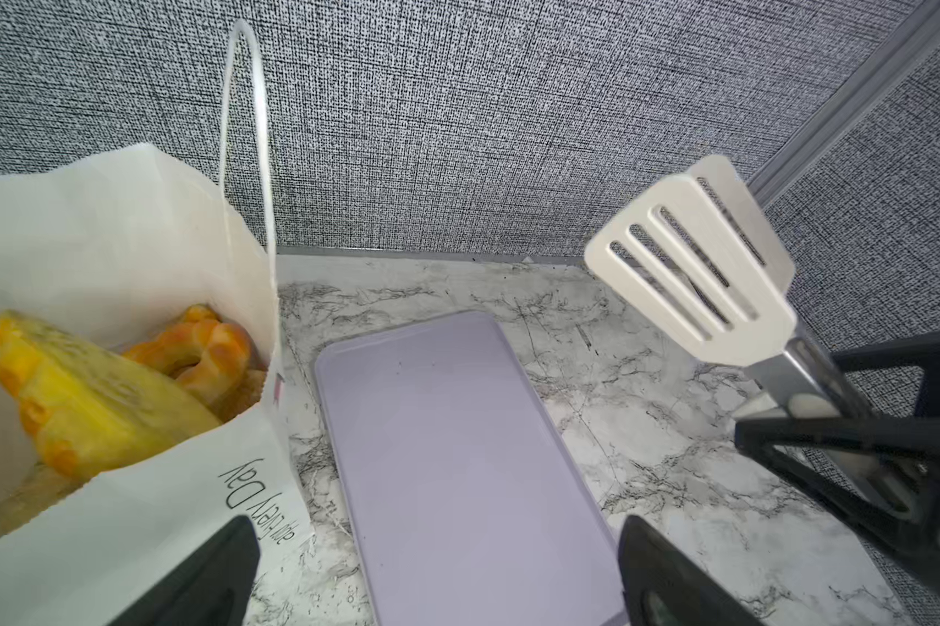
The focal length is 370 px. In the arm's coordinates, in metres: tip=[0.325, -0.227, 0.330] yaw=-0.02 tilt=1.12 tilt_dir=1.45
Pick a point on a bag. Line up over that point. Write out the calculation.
Bag: pixel (61, 216)
Where the gripper would land: (358, 598)
Gap right in the image ≈ -0.213 m
Gap up in the image ≈ 0.172 m
Image right, in the arm's axes = (cos(yaw), sin(yaw)) = (cos(-0.02), sin(-0.02)) = (1.000, -0.020)
Image up, in the arm's axes = (-sin(yaw), cos(yaw)) = (0.020, 1.000)
Move = gap right × image right + gap up × image up = -0.213 × (1.000, -0.020) + 0.172 × (0.020, 1.000) = (-0.210, 0.176) m
Target = tip + move = (0.325, -0.227) + (-0.210, 0.176) = (0.115, -0.051) m
Length of the move = √((-0.210)² + 0.176²) = 0.274 m
Lined up before moving (within 0.02 m)? 0.274 ≥ 0.02, so no
